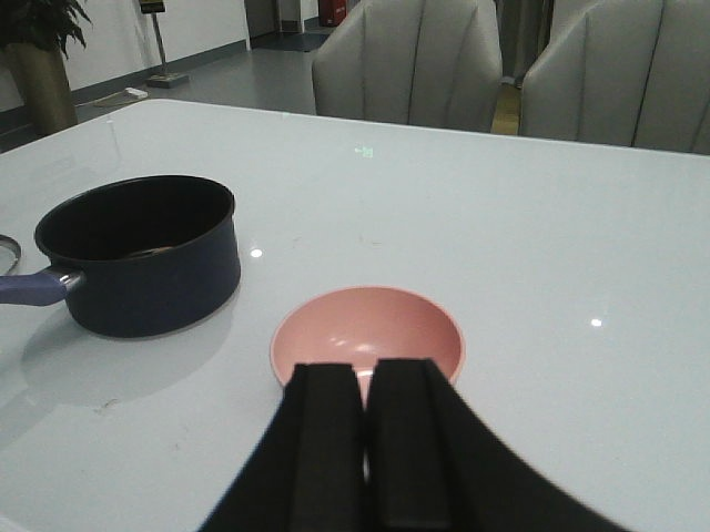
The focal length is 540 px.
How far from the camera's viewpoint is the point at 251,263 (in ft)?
1.903

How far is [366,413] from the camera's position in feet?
0.331

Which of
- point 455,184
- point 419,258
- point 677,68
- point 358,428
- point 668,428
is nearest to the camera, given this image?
point 358,428

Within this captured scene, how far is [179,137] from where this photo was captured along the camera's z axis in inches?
36.90

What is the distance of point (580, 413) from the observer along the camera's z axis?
39.2cm

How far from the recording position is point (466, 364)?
1.440 feet

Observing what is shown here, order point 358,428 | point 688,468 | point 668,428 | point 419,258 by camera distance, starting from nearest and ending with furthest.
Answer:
point 358,428 → point 688,468 → point 668,428 → point 419,258

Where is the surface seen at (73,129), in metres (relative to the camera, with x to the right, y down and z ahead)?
(-0.503, -0.224, 0.996)

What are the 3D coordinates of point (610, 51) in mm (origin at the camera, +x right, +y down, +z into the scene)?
(553, -431, 1177)

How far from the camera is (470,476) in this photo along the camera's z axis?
74mm

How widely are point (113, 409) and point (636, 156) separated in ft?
2.455

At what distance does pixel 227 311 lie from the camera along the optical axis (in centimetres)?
50.7

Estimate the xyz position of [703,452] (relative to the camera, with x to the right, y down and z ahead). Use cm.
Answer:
(23.1, 13.1, 36.1)

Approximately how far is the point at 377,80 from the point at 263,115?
505 mm

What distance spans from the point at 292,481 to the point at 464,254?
524mm

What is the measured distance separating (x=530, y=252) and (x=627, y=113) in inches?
31.74

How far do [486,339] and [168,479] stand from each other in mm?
266

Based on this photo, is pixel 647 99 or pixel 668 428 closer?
pixel 668 428

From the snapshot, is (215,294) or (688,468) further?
(215,294)

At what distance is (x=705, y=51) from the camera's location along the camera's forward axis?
109.8 cm

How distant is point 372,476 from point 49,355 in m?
0.462

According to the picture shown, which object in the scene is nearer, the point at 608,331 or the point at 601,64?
the point at 608,331

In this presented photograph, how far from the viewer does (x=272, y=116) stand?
3.356 feet
